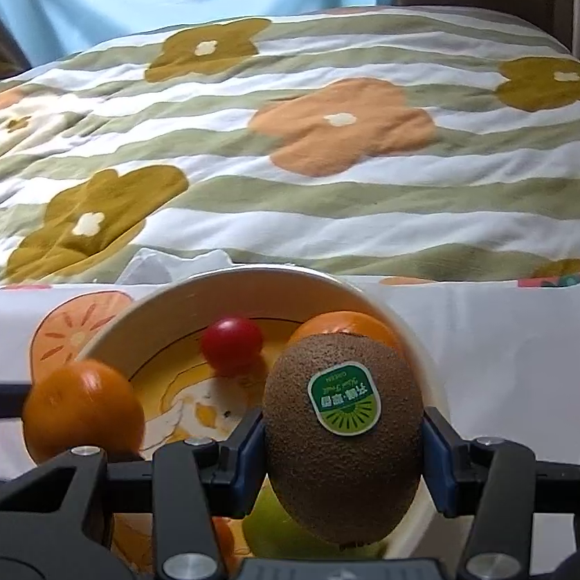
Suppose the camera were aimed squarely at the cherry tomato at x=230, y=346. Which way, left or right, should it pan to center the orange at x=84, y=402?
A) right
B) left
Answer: B
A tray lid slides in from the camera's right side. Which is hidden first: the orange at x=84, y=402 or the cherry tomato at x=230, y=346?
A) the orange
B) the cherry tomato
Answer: B
